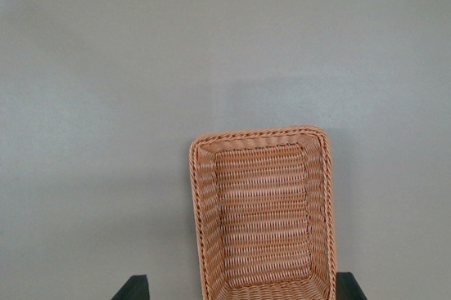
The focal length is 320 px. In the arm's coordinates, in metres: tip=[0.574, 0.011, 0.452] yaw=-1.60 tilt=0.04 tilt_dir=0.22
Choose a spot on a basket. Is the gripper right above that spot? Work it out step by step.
Basket: at (260, 182)
Where the gripper would land: (258, 176)
Gap right in the image ≈ 0.003 m
Gap up in the image ≈ -0.012 m
Image right, in the arm's axes = (cos(yaw), sin(yaw)) = (cos(-1.60), sin(-1.60)) = (-0.029, -1.000)
Image up, in the arm's axes = (-sin(yaw), cos(yaw)) = (1.000, -0.029)
Move = gap right · image right + gap up · image up = 0.003 · (-0.029, -1.000) + (-0.012) · (1.000, -0.029) = (-0.012, -0.003) m
Target = tip + move = (0.574, 0.011) + (-0.012, -0.003) = (0.562, 0.008) m
Distance to move = √((-0.012)² + (-0.003)²) = 0.012 m
Lined up (within 0.02 m)? 0.012 < 0.02, so yes
